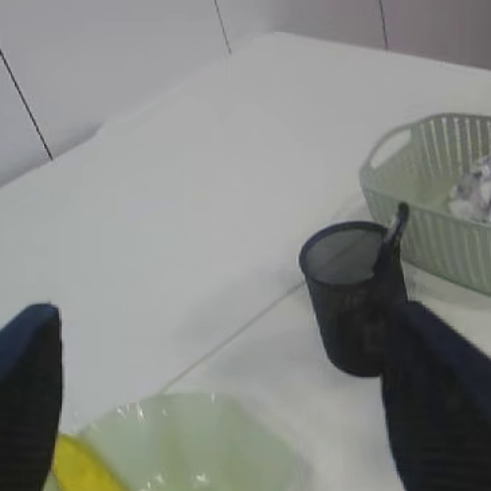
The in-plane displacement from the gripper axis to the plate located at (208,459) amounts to 1 cm to the left and 32 cm down.
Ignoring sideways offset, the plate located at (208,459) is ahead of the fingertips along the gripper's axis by 30 cm.
